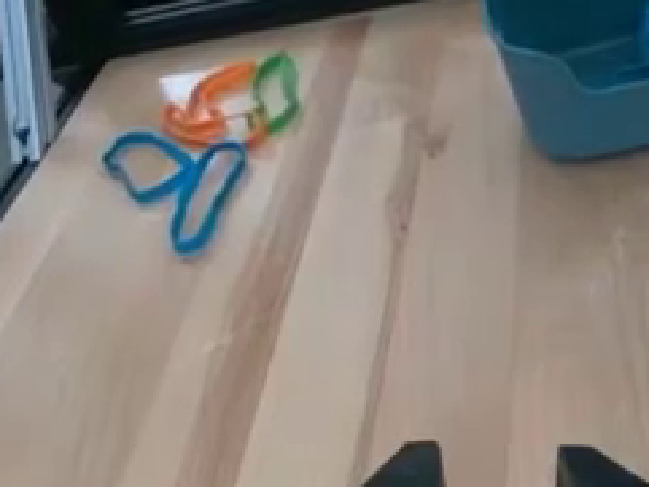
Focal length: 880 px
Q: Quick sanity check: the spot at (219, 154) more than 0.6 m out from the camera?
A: No
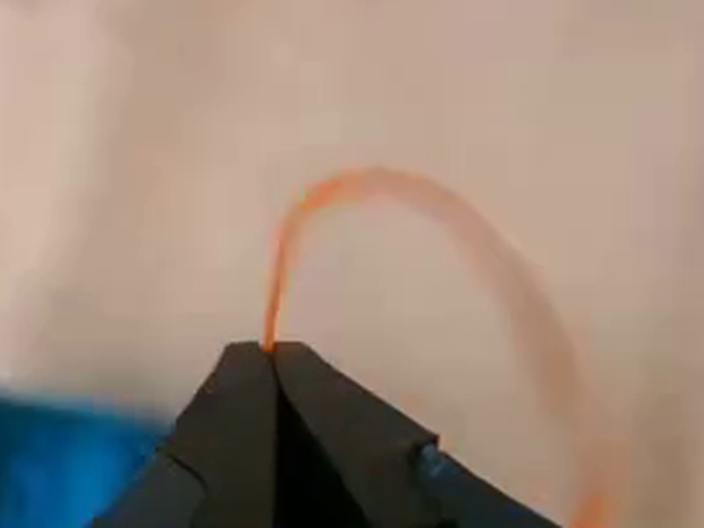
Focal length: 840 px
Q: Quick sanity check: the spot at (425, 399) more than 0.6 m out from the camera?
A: No
